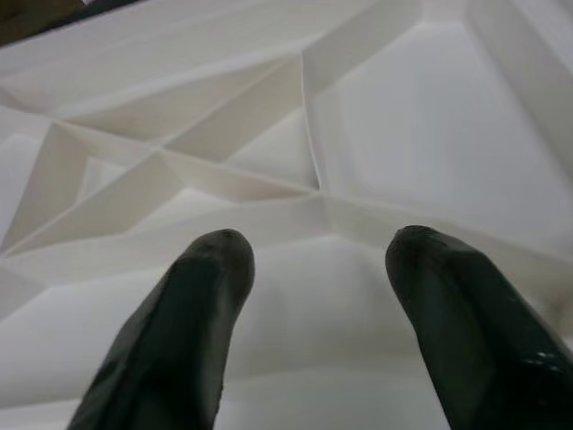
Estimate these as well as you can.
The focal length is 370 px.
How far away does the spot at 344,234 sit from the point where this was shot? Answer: 148 mm, roughly.
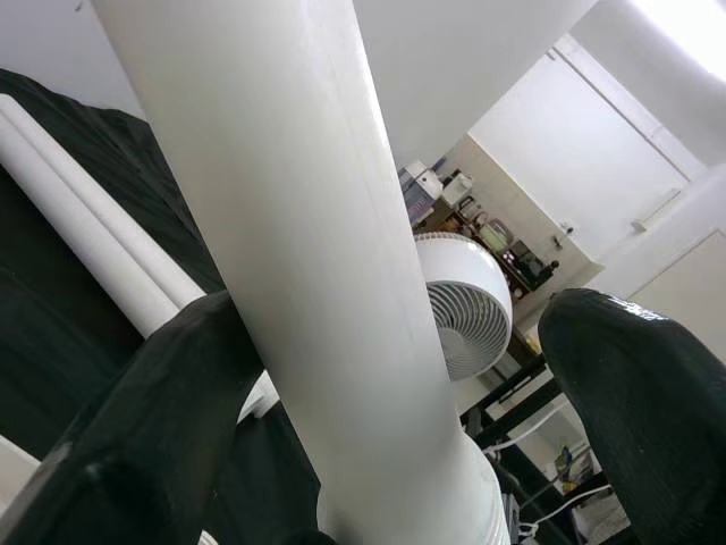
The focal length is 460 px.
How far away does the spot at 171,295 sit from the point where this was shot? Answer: 381 mm, roughly.
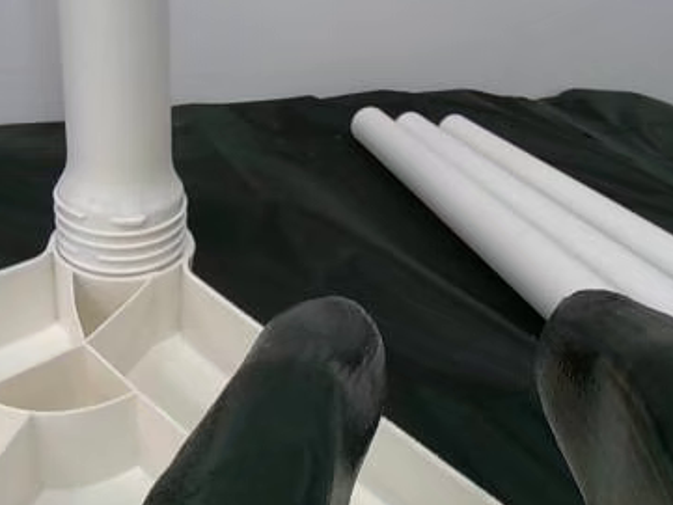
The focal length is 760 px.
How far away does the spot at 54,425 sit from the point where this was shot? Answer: 245 mm, roughly.
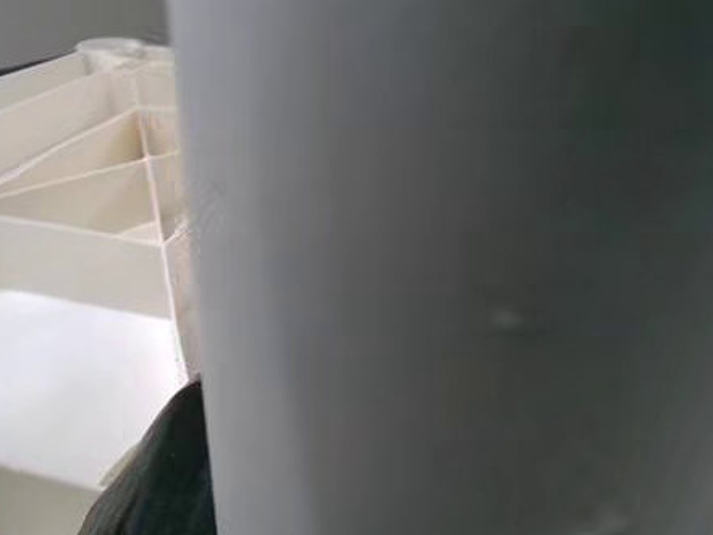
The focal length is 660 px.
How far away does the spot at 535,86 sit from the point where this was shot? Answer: 46 mm, roughly.
